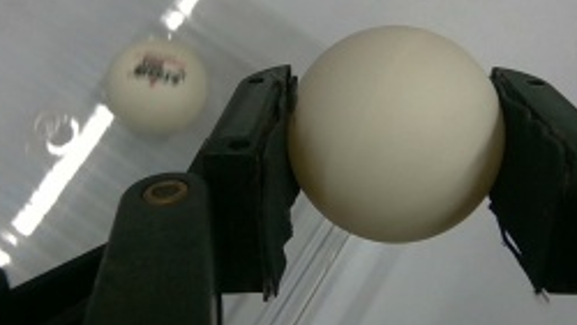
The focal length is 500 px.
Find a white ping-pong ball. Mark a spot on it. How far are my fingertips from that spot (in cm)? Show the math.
Where the fingertips would meet: at (386, 125), depth: about 11.4 cm
White ping-pong ball: at (155, 74), depth: about 18.9 cm
Forward = object depth - fingertip depth = 18.9 - 11.4 = 7.5 cm
Right of the fingertips: about -8.1 cm
Down from the fingertips: about -1.4 cm
Distance = sqrt(forward^2 + right^2 + down^2) = sqrt(7.5^2 + (-8.1)^2 + (-1.4)^2) = 11.1 cm
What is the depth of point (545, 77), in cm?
25.1
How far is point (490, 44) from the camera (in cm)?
25.1
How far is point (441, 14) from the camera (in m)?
0.25
